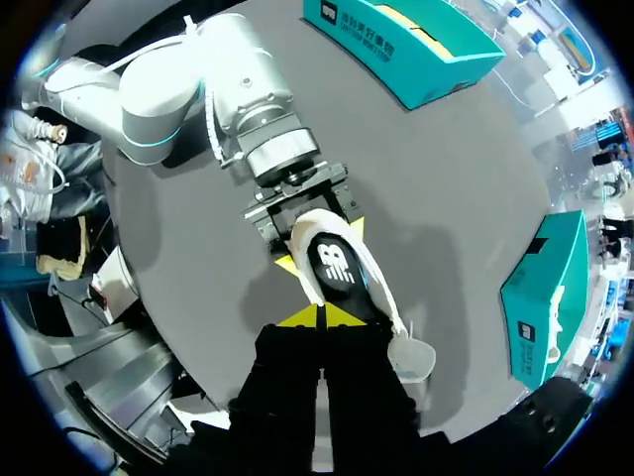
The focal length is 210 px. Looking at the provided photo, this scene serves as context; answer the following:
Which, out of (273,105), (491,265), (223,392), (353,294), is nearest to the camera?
(273,105)

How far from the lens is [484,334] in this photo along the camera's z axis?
0.296m

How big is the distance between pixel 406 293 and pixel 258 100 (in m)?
0.327

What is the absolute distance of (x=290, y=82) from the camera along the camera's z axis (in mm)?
310

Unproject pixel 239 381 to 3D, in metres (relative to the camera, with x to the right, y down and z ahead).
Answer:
(-0.141, 0.269, 0.282)

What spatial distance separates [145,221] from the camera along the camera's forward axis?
11.41 inches

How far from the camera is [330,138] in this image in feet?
1.005

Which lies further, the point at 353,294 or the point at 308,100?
the point at 308,100

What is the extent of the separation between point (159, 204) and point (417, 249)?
441mm

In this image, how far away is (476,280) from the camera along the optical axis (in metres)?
0.301

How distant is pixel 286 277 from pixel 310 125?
237 millimetres

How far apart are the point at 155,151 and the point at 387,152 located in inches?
13.74

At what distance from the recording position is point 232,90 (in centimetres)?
17.6

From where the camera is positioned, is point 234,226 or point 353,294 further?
point 234,226

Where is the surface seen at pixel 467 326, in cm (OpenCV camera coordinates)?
(28.3, 18.6, 29.7)

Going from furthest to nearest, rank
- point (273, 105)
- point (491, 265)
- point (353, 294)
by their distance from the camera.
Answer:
point (491, 265), point (353, 294), point (273, 105)

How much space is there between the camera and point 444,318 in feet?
0.973

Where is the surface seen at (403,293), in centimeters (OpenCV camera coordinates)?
(13.1, 9.8, 29.7)

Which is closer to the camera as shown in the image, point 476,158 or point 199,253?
point 199,253

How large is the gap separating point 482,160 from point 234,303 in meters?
0.528

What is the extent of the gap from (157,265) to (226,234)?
15.7cm

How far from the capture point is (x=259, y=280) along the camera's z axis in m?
0.292

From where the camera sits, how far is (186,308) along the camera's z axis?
285 mm
